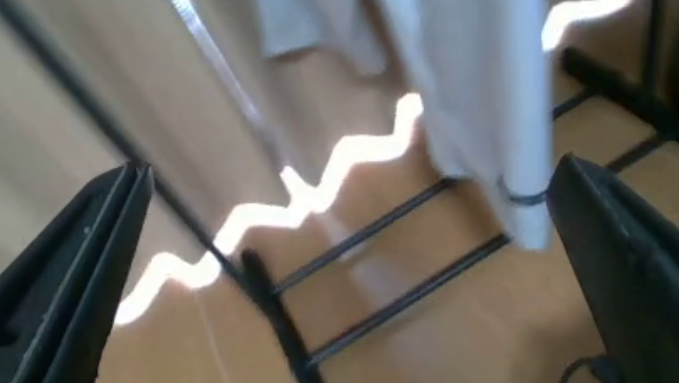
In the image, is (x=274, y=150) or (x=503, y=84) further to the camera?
(x=274, y=150)

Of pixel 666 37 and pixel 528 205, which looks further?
pixel 666 37

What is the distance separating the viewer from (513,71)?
0.46 meters

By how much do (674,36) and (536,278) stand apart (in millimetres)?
451

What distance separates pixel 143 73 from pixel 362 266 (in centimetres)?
45.9

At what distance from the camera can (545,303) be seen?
2.617 feet

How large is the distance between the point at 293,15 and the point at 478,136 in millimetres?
341

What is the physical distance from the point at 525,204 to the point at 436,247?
1.153ft

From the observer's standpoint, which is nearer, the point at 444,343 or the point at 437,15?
the point at 437,15

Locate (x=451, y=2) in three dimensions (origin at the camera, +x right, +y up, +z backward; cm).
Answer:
(10.1, 17.1, -50.1)

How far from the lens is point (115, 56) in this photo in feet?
2.33

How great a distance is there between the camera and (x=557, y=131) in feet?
3.12

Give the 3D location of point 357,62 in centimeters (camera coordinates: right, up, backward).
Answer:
(2.5, 18.5, -79.2)

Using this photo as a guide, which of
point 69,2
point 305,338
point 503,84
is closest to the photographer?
point 503,84

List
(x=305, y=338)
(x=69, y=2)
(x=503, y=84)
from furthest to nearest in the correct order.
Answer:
1. (x=305, y=338)
2. (x=69, y=2)
3. (x=503, y=84)

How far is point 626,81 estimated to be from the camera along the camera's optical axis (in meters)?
0.94

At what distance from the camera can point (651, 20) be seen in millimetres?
899

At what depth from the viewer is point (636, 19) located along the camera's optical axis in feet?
3.35

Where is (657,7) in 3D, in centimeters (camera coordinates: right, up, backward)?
(49.7, 28.8, -87.8)

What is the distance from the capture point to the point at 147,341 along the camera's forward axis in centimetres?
97.6

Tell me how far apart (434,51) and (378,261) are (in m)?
0.43

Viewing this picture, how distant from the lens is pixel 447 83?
0.60m

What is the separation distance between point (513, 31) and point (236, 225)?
2.178 feet
